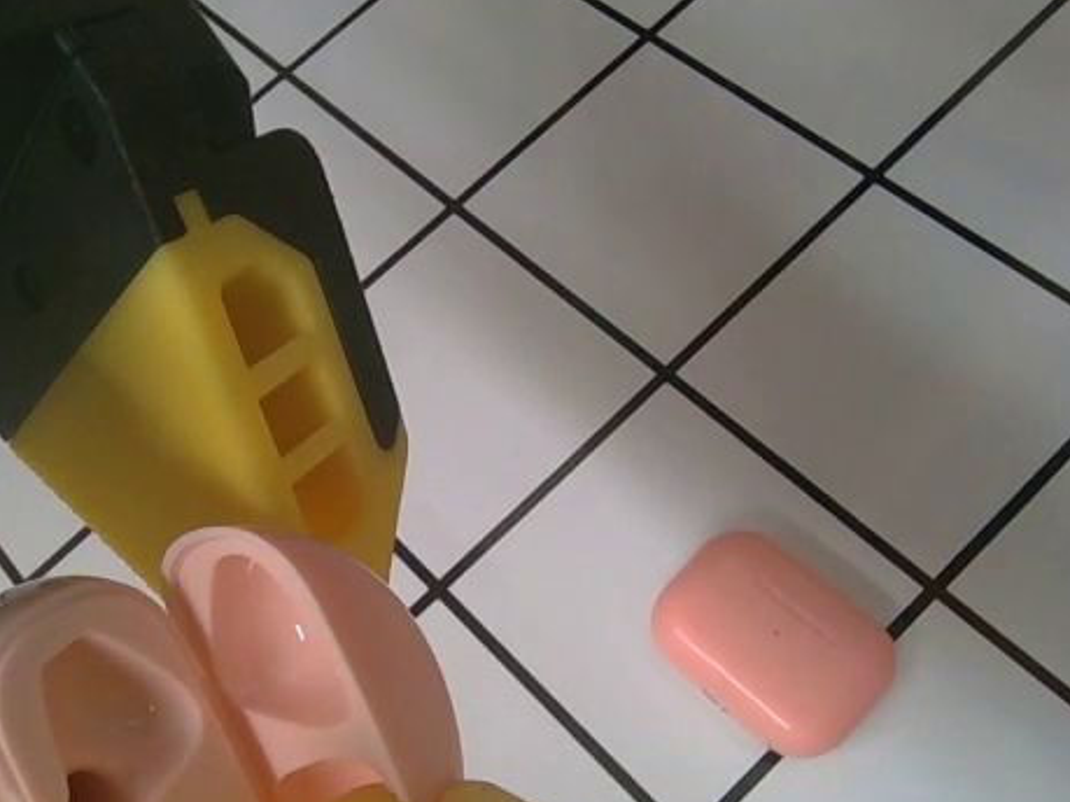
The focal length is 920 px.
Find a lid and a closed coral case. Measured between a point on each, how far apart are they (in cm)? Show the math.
Lid: pixel (327, 646), depth ≈ 8.3 cm
Closed coral case: pixel (775, 642), depth ≈ 24.1 cm
Offset across the image ≈ 10.6 cm
Depth offset = 24.1 − 8.3 = 15.8 cm
Straight-line distance = √(offset across the image² + depth offset²) = √(10.6² + 15.8²) = 19.0 cm
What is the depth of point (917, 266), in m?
0.291
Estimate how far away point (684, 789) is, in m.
0.251
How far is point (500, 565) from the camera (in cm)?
28.2
